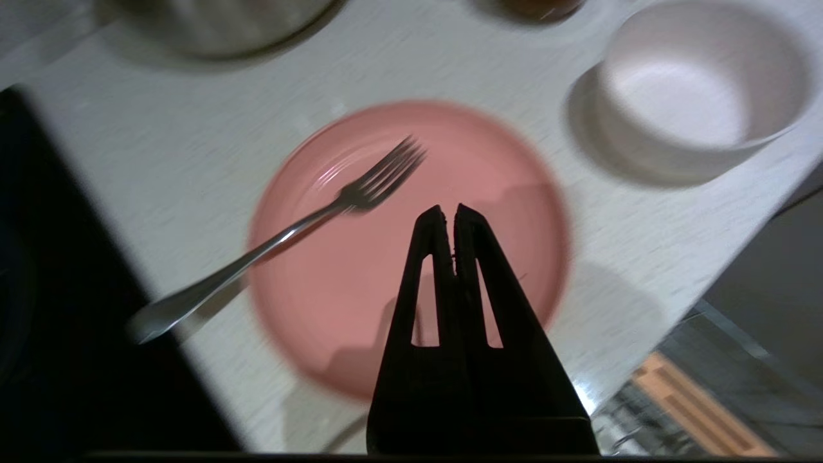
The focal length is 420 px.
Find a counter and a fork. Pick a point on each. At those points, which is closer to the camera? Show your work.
Counter: pixel (193, 160), depth: about 31.3 cm
Fork: pixel (282, 235), depth: about 26.9 cm
Depths: 26.9 < 31.3
Closer to the camera: fork
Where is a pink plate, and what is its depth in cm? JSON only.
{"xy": [359, 302], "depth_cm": 24.9}
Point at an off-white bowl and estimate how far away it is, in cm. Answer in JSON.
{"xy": [701, 97], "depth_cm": 27.0}
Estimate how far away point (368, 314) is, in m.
0.246
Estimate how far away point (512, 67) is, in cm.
31.1
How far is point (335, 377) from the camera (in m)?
0.234
